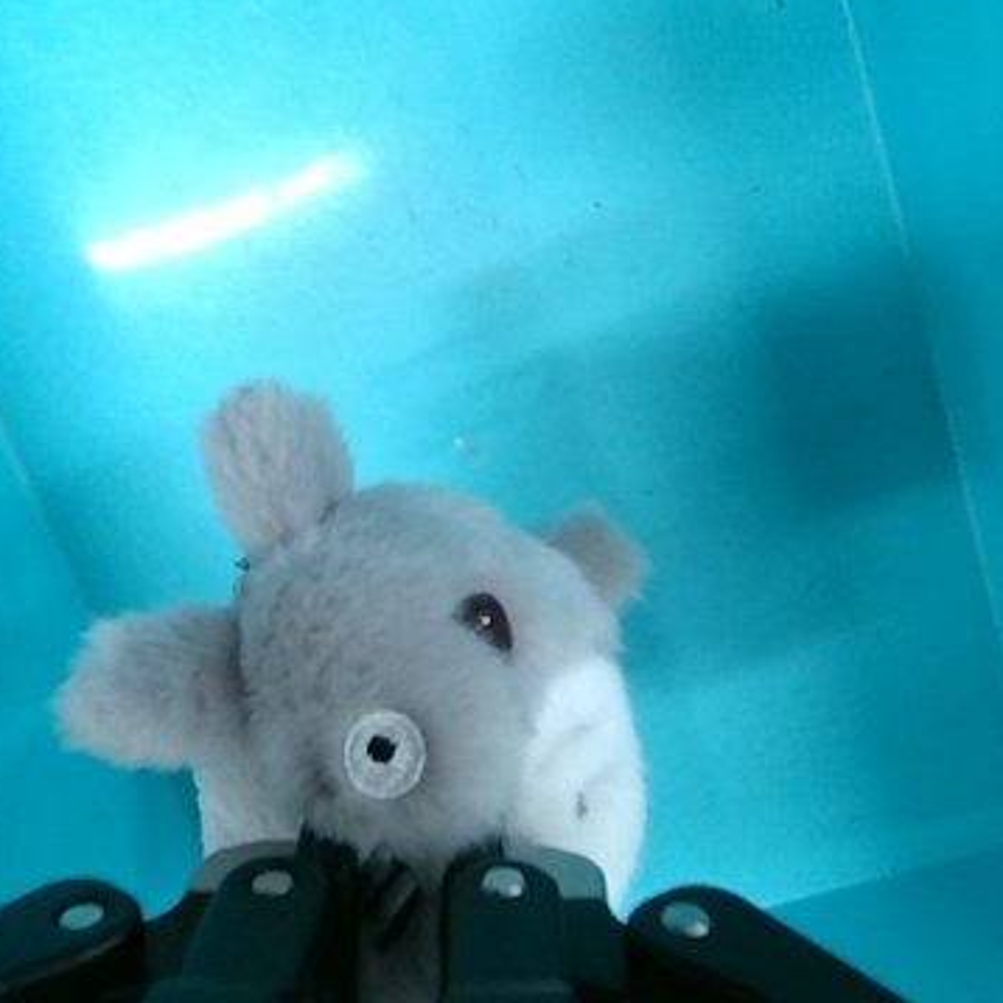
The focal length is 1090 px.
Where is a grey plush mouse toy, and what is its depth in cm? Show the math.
Location: (402, 693)
Opposite edges: (325, 836), (463, 493)
Apparent size = √((463 - 325)² + (836 - 493)²) = 370 px
Real size ≈ 4.9 cm
Distance = focal length × real size / apparent size = 1090 × 4.9 / 370 = 14.4 cm
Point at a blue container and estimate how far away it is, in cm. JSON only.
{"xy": [687, 133], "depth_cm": 23.9}
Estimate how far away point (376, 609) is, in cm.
13.6
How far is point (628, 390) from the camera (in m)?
0.256
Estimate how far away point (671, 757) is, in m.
0.283
